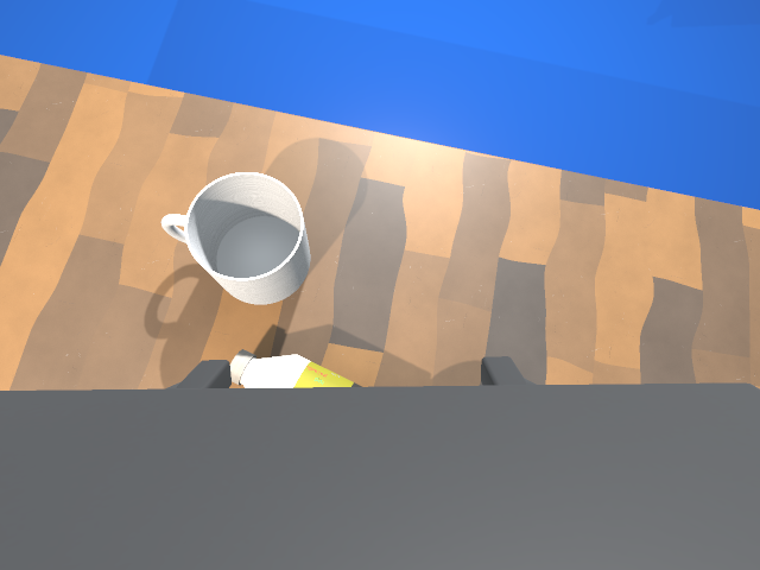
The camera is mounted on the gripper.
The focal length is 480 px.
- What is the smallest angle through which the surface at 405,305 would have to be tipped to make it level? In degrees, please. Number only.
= 0
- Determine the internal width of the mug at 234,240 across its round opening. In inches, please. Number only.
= 3.7
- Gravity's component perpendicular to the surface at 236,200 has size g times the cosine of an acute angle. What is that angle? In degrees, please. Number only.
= 90
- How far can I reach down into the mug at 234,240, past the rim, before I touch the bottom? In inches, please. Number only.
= 3.6
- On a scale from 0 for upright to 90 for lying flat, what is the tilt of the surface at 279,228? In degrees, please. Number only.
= 90
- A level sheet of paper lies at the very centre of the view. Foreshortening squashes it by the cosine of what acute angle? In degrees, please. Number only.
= 16
